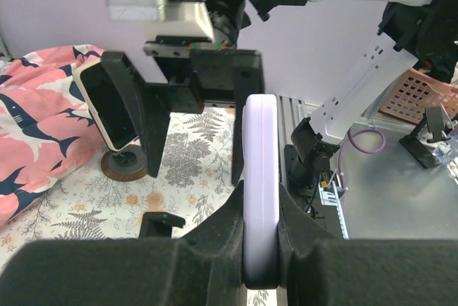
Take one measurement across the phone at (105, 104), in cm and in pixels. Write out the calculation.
Real span: about 14.9 cm
Endpoints: (86, 64), (125, 146)
Span in the image = sqrt((125 - 86)^2 + (146 - 64)^2) = 91 px
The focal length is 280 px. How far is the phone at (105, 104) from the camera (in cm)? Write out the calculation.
Distance from the camera = focal length * real span / span in the image = 280 * 14.9 / 91 = 45.8 cm
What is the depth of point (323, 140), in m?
0.51
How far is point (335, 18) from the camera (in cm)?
70.4
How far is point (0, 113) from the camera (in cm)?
47.1
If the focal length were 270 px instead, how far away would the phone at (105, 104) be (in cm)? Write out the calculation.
Distance from the camera = focal length * real span / span in the image = 270 * 14.9 / 91 = 44.2 cm
